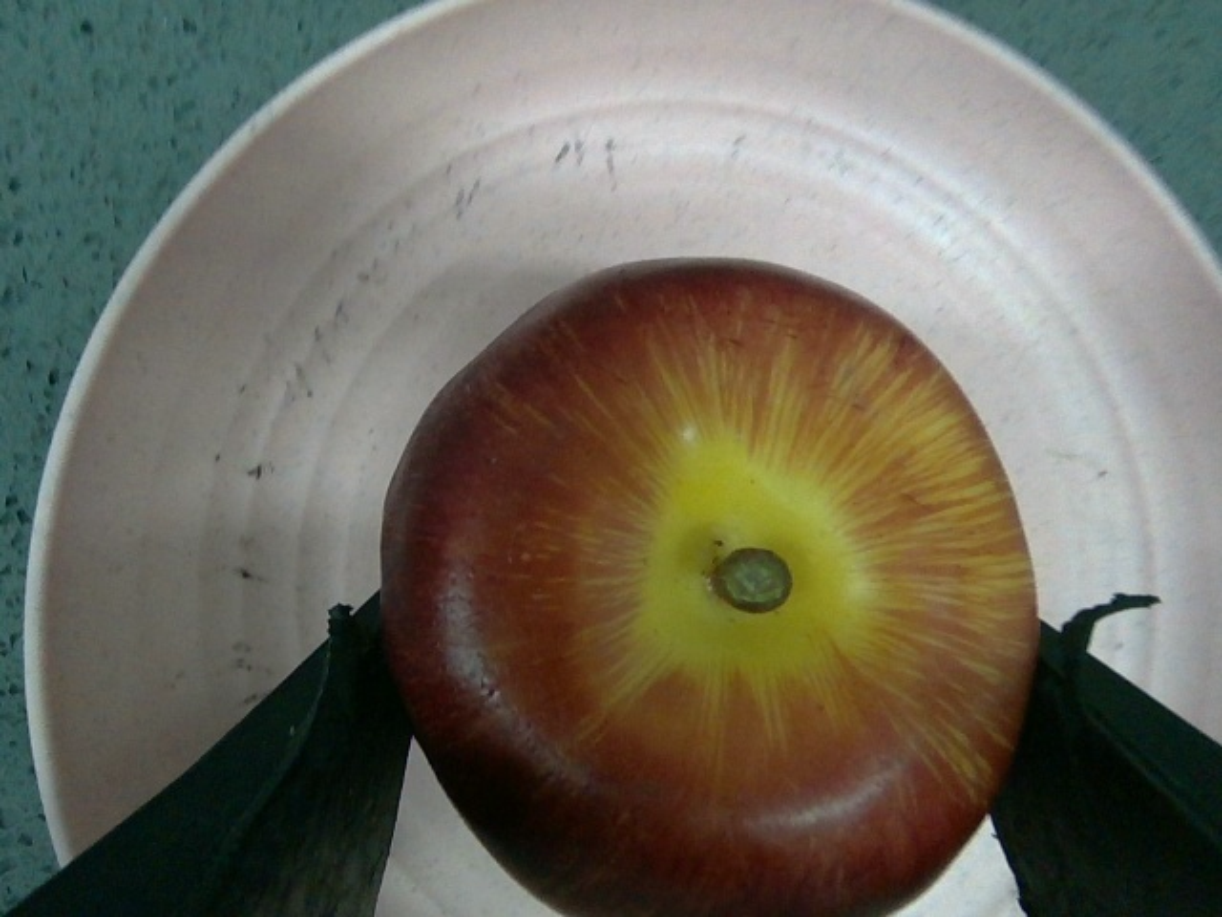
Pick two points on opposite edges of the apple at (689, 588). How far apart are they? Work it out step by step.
Physical size ≈ 6.7 cm
Endpoints: (382, 588), (1033, 588)
Size in pixels = 1033 − 382 = 651 px
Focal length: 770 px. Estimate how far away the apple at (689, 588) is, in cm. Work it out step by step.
Distance from the camera = focal length × physical size ÷ size in pixels = 770 × 6.7 ÷ 651 = 7.9 cm
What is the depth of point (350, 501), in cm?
13.6
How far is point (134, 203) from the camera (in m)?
0.143
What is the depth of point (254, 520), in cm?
13.1
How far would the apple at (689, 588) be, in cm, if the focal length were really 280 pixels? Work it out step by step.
Distance from the camera = focal length × physical size ÷ size in pixels = 280 × 6.7 ÷ 651 = 2.9 cm
